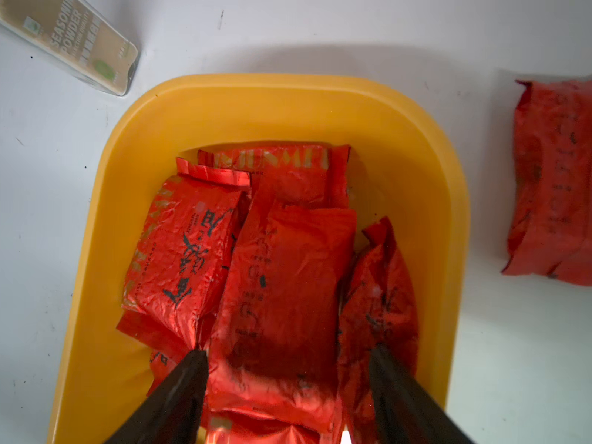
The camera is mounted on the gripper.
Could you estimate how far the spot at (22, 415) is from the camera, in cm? 20.8
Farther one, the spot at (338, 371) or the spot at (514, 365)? spot at (514, 365)
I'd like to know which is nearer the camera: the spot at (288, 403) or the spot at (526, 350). spot at (288, 403)
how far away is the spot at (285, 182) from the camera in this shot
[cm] 12.9
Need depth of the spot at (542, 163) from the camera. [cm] 11.6
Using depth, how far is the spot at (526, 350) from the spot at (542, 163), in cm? 8.6
